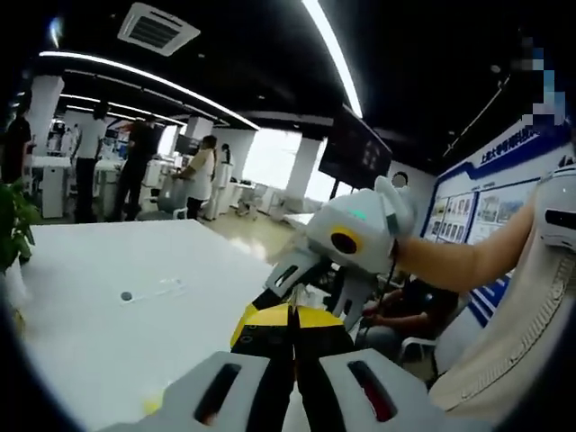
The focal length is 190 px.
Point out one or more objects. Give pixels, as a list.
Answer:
- forearm (460, 262)

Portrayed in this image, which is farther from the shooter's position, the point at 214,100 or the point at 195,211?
the point at 214,100

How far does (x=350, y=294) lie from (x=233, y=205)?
16.447 feet

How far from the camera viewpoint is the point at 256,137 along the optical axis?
5.692m

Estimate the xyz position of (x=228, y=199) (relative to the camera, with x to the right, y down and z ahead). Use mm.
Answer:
(-1547, -408, 4476)

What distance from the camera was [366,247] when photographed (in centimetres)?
13.4

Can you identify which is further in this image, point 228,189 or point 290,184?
point 290,184

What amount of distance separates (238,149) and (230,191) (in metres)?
2.042

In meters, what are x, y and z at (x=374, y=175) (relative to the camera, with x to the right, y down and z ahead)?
(0.507, -0.244, 1.066)

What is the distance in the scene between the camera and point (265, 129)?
5.593 meters

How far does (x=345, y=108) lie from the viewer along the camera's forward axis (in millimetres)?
766

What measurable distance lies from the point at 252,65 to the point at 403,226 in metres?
3.505

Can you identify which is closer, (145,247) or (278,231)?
(145,247)

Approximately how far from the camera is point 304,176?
5224 mm

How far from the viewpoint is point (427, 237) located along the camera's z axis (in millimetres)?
3355

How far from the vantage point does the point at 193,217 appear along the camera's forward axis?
232.1 cm

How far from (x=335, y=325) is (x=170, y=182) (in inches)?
102.54

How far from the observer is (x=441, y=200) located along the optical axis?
3.053 meters
